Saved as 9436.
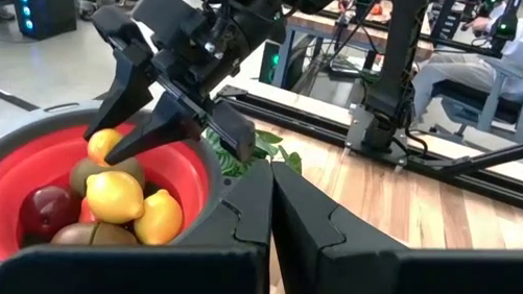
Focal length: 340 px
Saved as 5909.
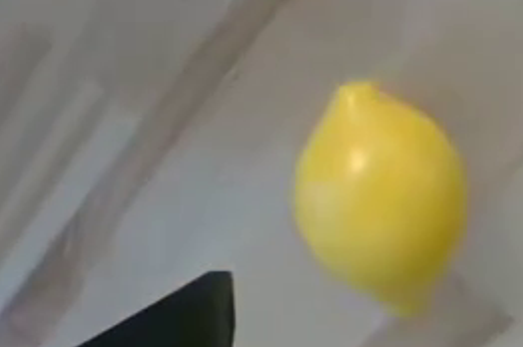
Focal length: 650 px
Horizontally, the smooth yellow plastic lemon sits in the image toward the right.
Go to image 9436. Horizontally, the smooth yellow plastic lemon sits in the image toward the left.
